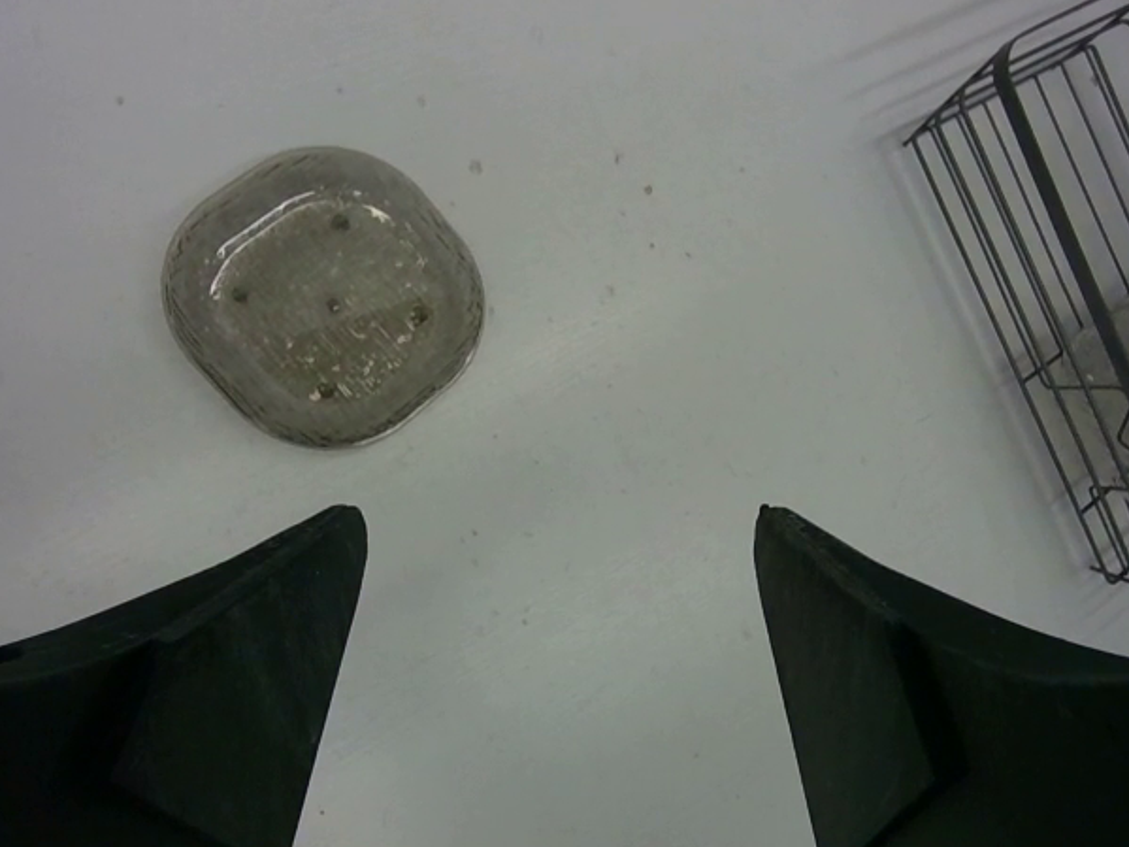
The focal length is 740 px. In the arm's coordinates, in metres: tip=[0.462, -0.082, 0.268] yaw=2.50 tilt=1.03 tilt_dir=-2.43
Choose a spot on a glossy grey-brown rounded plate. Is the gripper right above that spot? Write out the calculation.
Glossy grey-brown rounded plate: pixel (323, 291)
Where the gripper would land: (415, 522)
Offset right in the image ≈ -0.050 m
Offset up in the image ≈ 0.117 m
Image right, in the arm's axes = (cos(yaw), sin(yaw)) = (cos(2.50), sin(2.50)) = (-0.801, 0.598)
Image up, in the arm's axes = (-sin(yaw), cos(yaw)) = (-0.598, -0.801)
Move = offset right × image right + offset up × image up = -0.050 × (-0.801, 0.598) + 0.117 × (-0.598, -0.801) = (-0.030, -0.124) m
Goal = tip + move = (0.462, -0.082) + (-0.030, -0.124) = (0.432, -0.206) m
Distance to move = √((-0.030)² + (-0.124)²) = 0.128 m
Lined up (within 0.02 m)? 0.128 ≥ 0.02, so no
